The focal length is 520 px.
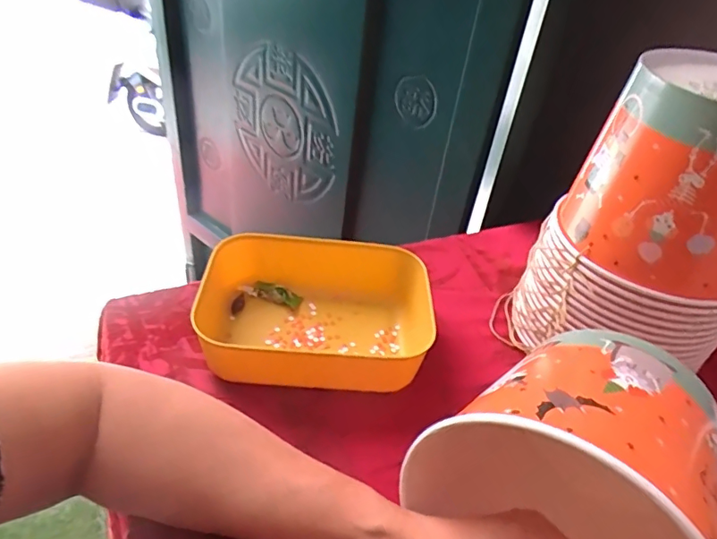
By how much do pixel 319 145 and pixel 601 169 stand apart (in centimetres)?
57.8

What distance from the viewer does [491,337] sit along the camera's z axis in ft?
1.632

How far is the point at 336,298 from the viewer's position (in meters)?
0.511

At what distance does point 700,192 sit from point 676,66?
0.110m

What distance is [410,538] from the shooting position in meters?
0.274

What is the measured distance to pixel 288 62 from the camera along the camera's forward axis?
0.878 metres

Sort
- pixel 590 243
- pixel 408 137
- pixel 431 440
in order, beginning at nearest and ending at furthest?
1. pixel 431 440
2. pixel 590 243
3. pixel 408 137

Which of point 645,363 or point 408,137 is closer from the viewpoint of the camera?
point 645,363

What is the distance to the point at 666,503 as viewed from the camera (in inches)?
8.29

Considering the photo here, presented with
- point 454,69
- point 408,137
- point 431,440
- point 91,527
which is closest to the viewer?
point 431,440

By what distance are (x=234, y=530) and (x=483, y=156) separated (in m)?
0.499

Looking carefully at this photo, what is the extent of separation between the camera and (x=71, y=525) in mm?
1114

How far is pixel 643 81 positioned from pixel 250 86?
0.773 metres

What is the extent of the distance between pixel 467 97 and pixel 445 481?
1.574ft

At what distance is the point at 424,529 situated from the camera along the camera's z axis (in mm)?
278

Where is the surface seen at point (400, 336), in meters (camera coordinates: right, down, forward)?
(0.040, 0.063, 0.492)

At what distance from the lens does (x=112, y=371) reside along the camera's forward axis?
330 millimetres

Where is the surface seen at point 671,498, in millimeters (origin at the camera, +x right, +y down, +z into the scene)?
(133, 97, 219)

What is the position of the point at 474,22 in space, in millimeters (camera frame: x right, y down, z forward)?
(127, -270, 565)

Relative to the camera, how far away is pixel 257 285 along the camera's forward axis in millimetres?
500

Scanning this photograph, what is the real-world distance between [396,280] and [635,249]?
0.212 meters

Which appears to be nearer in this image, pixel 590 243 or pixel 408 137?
pixel 590 243
